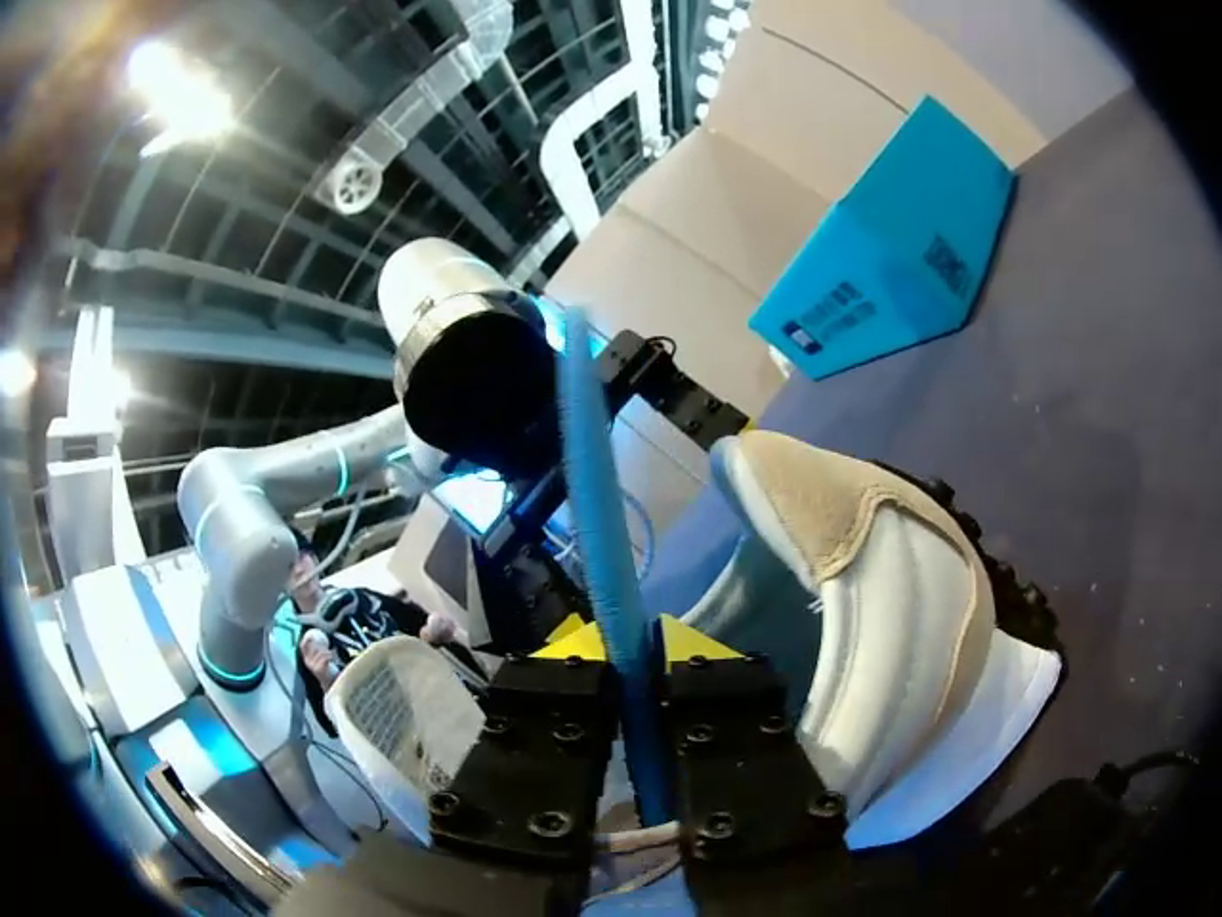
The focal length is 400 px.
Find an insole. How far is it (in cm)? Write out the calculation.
Pixel: (598, 501)
Endpoints: (586, 574), (633, 564)
Size in the image = √((633 − 586)² + (574 − 564)²) = 48 px
Actual size ≈ 1.2 cm
Distance = focal length × actual size ÷ size in the image = 400 × 1.2 ÷ 48 = 10.0 cm
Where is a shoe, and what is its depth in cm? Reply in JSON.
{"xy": [881, 585], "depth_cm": 8.1}
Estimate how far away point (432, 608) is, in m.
2.502
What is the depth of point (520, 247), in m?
5.164
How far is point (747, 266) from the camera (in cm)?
181.5
